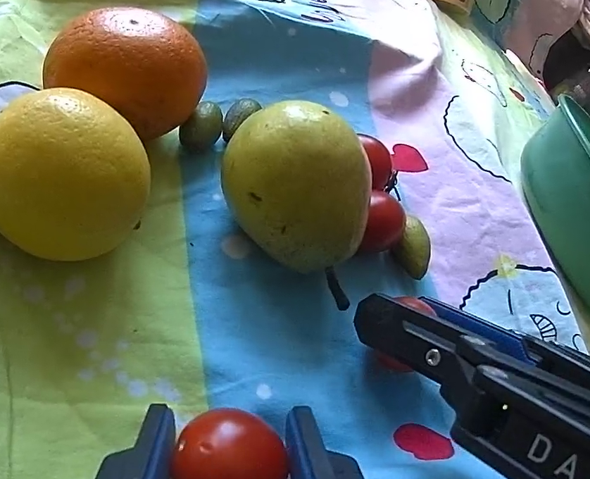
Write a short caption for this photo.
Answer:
A gripper works among fruit and tomatoes on a bright cloth.
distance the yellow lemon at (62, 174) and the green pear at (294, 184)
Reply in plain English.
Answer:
The distance is about 69 mm.
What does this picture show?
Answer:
Various fruits and small red tomatoes lie on a colorful patterned cloth, with dark gripper parts reaching in from the bottom and right.
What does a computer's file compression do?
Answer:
It encodes data so that a file takes up less storage space.
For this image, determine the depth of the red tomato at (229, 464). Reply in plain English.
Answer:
91 mm.
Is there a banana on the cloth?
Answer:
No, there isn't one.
